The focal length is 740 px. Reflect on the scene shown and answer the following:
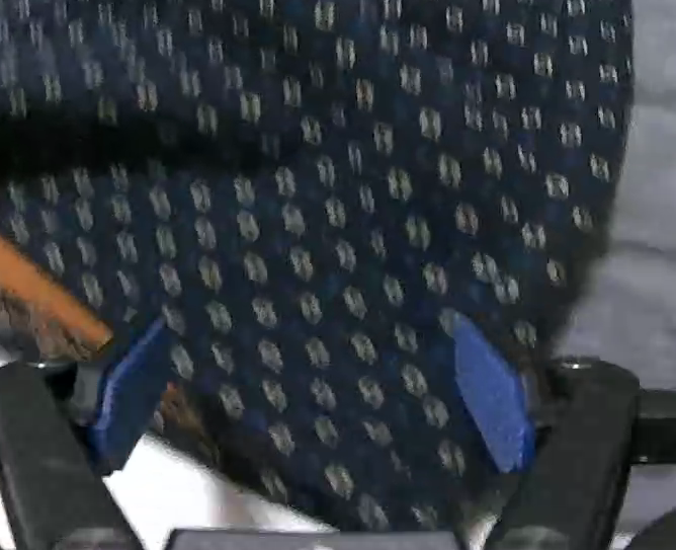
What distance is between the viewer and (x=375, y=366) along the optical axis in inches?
7.32

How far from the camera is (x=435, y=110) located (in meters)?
0.200

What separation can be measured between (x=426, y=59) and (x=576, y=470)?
15.4cm

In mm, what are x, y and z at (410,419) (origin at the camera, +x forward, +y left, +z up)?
(179, -17, -35)

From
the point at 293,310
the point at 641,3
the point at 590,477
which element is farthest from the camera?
the point at 641,3

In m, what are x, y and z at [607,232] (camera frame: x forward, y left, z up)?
(0.196, -0.073, 0.010)

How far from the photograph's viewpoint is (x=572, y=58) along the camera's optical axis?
0.206m

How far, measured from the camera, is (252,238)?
0.203 meters

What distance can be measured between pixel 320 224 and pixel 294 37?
54 mm

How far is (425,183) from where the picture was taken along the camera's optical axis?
198 mm

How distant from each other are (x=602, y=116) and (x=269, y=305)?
4.16 inches

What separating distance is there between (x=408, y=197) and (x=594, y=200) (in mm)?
50

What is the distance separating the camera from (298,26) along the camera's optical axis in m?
0.207

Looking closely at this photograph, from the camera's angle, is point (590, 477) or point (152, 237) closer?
point (590, 477)

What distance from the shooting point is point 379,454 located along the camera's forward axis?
0.581 ft

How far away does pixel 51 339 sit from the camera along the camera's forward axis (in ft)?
0.660

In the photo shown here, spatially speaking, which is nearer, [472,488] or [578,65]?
[472,488]

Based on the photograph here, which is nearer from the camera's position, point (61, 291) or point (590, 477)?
point (590, 477)

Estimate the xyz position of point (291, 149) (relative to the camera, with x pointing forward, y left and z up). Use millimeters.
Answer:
(207, 13, 35)

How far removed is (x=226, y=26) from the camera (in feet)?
0.694

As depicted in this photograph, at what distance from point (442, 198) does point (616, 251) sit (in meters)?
0.050

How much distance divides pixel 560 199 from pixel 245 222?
85 mm

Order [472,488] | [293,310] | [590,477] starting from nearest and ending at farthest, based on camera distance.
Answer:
1. [590,477]
2. [472,488]
3. [293,310]
